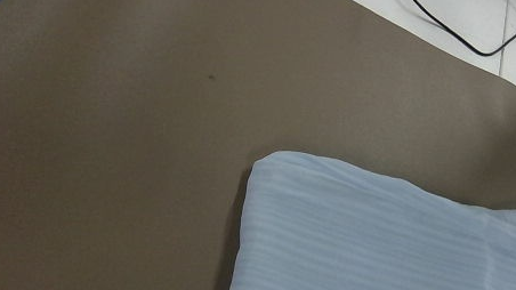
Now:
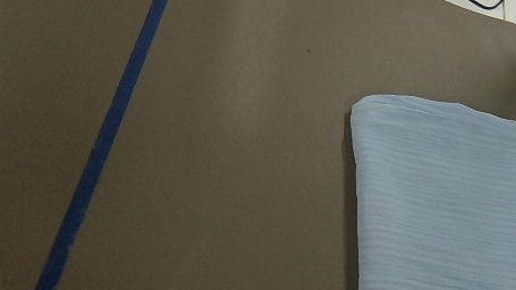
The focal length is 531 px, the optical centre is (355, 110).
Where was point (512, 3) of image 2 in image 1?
[512, 53]
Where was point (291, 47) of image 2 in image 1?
[186, 68]
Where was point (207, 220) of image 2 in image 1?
out of view
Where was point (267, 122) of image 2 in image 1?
[116, 171]
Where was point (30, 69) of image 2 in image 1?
out of view
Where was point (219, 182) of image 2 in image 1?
[9, 254]
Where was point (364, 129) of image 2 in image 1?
[264, 197]
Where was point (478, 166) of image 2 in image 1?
[421, 267]
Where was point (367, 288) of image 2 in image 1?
out of view
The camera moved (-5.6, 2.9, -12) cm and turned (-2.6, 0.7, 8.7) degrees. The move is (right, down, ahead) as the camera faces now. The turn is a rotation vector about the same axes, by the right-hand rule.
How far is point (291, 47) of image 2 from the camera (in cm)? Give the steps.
In image 1: (186, 68)
Lens distortion: small
With the camera's turn undone = (186, 68) rotated by (2.6, -0.7, -8.7) degrees = (172, 70)
Disparity in x = 172 − 291 = -119 px
Pixels from centre = 172 − 355 = -183 px
Depth = (focal length × move right − pixels from centre × move ahead) / disparity = (531 × (-5.6) − (-183) × (-12)) / (-119) = (-2973.6 − 2196) / (-119) = -5169.6 / (-119) = 43.4 cm
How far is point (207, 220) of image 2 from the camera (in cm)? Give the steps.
In image 1: out of view, so can't triangulate
Depth ≈ 34.5 cm
